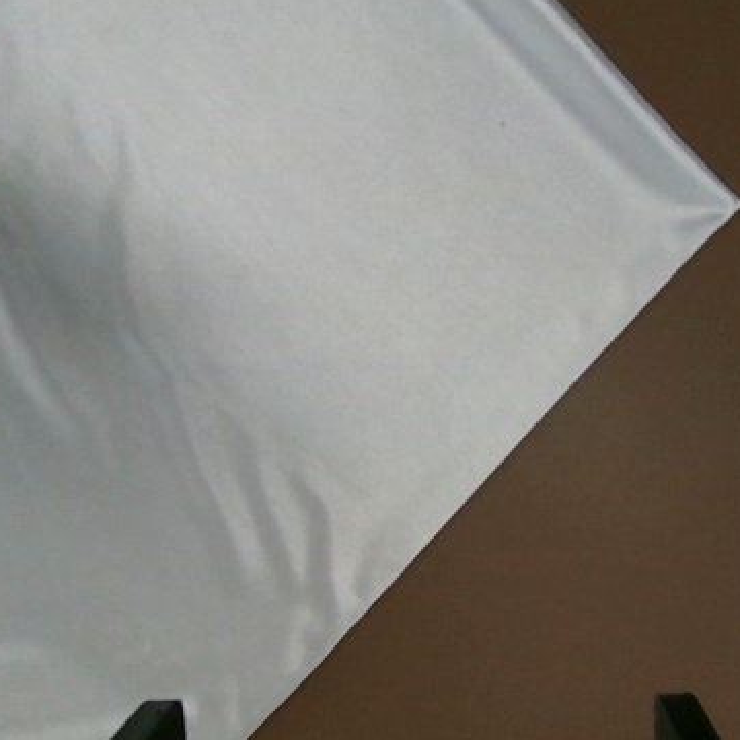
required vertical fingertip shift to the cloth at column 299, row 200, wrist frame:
15.6 centimetres up
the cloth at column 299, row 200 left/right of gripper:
left
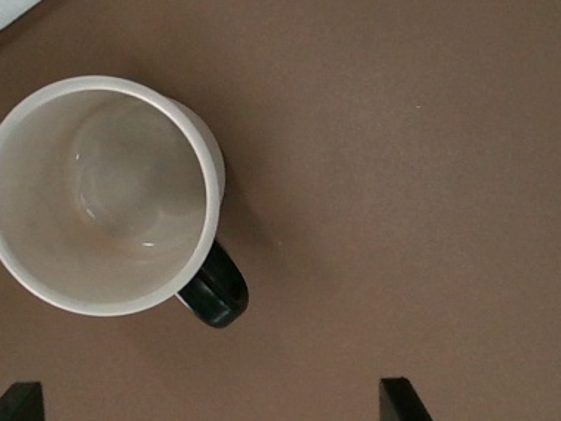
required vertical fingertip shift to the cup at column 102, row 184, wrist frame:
4.0 centimetres up
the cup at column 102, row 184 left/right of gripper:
left
